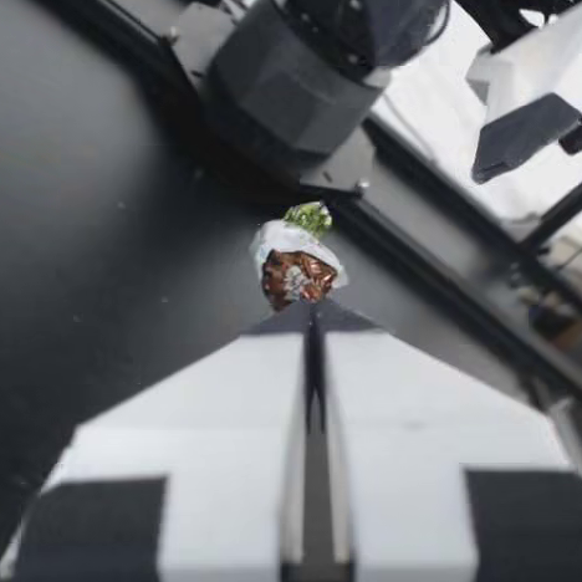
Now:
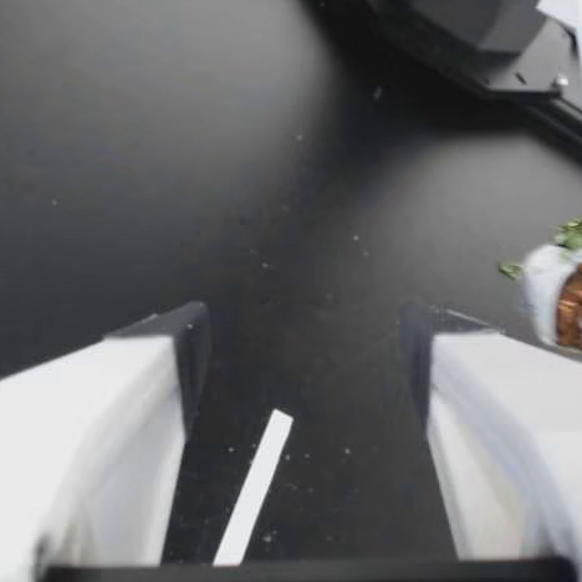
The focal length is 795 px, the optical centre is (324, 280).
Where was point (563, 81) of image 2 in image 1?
[365, 184]
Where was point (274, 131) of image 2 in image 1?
[98, 197]
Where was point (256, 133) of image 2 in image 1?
[81, 198]
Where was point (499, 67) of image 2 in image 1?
[310, 166]
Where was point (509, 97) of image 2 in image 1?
[317, 193]
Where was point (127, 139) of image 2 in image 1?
out of view
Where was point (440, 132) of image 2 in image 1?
[253, 216]
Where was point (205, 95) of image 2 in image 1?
[35, 157]
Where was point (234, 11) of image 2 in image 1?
[70, 86]
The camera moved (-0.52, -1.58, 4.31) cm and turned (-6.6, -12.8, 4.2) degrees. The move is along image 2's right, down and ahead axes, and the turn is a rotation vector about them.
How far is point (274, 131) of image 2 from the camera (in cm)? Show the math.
Same point in image 1: (98, 197)
Lens distortion: small
Corrected for the turn = (98, 197) rotated by (6.6, 12.8, -4.2) degrees = (271, 118)
Parallax in y = 118 - 131 = -13 px
Pixels from centre = 118 - 280 = -162 px
Depth = (focal length * move down - pixels from centre * move ahead) / parallax = (795 * (-1.58) - (-162) * 4.31) / (-13) = (-1256.1 - (-698.22)) / (-13) = -557.88 / (-13) = 42.9 cm
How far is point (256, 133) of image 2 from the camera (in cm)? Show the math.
Same point in image 1: (81, 198)
Lens distortion: small
Corrected for the turn = (81, 198) rotated by (6.6, 12.8, -4.2) degrees = (255, 120)
Parallax in y = 120 - 133 = -13 px
Pixels from centre = 120 - 280 = -160 px
Depth = (focal length * move down - pixels from centre * move ahead) / parallax = (795 * (-1.58) - (-160) * 4.31) / (-13) = (-1256.1 - (-689.6)) / (-13) = -566.5 / (-13) = 43.6 cm
